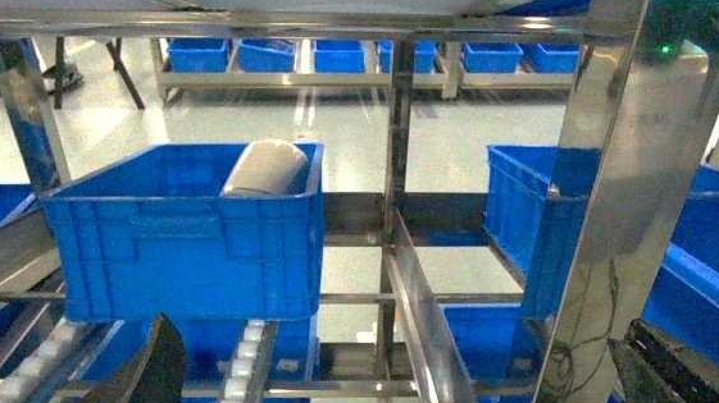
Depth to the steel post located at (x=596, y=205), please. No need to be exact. 199 mm
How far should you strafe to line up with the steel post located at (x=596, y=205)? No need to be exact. right by 82 mm
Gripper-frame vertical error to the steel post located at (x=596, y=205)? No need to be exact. down by 23 mm
